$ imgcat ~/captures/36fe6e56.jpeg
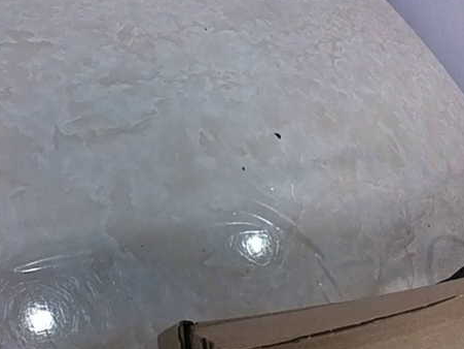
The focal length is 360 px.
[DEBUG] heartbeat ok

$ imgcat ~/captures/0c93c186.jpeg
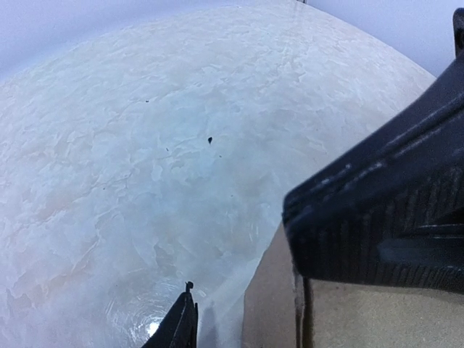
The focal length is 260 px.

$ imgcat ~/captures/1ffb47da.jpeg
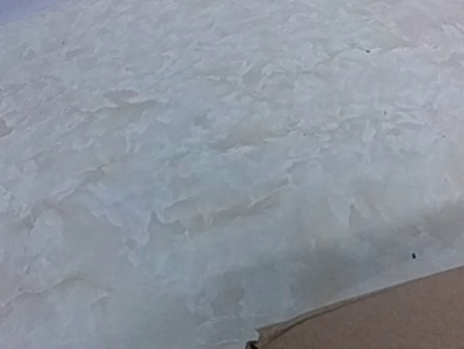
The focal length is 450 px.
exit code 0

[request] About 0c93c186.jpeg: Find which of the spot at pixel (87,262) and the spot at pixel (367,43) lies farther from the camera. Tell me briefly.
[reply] The more distant is the spot at pixel (367,43).
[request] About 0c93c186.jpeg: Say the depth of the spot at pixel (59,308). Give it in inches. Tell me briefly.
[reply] Around 4.3 inches.
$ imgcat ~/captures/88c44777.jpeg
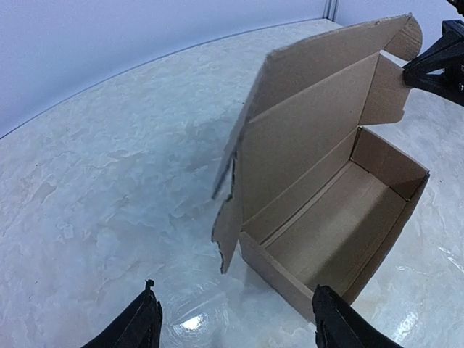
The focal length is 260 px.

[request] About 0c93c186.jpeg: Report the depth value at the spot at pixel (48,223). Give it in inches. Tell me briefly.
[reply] Around 5.5 inches.
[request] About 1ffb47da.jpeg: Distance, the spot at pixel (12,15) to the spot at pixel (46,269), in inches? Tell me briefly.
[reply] Close to 14.9 inches.
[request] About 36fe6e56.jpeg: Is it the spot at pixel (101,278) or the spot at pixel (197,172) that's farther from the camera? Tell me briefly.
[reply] Farther: the spot at pixel (197,172)
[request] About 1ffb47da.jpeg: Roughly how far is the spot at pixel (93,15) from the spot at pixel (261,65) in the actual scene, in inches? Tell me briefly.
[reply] That's roughly 7.8 inches.
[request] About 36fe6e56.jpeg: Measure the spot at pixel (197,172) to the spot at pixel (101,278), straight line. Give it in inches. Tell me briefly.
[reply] 4.0 inches
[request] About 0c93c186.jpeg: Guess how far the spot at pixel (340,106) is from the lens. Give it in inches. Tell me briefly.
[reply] The depth is 9.5 inches.
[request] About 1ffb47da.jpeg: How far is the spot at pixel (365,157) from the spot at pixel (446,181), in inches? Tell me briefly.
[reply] Roughly 2.0 inches in a straight line.
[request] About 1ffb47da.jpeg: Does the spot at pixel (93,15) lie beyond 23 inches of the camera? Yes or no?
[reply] No.
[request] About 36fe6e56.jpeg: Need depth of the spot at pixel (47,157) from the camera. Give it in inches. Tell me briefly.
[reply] Around 8.8 inches.
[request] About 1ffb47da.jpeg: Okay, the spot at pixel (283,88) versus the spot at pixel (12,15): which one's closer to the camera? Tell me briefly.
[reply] The spot at pixel (283,88) is the nearer one.
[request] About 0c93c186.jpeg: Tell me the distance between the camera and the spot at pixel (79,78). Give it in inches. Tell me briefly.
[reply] Depth: 9.6 inches.
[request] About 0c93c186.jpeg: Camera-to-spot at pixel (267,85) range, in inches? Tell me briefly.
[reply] Close to 9.8 inches.
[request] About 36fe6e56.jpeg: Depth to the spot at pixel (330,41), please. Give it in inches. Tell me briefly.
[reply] Roughly 17.3 inches.
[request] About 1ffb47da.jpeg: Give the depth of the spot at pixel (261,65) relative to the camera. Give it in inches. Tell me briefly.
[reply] It's about 12.6 inches away.
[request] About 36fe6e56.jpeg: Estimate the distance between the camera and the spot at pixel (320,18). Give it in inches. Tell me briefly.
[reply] Roughly 18.5 inches from the viewpoint.
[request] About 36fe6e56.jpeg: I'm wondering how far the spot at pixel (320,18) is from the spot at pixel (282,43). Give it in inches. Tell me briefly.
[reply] Roughly 4.9 inches in a straight line.
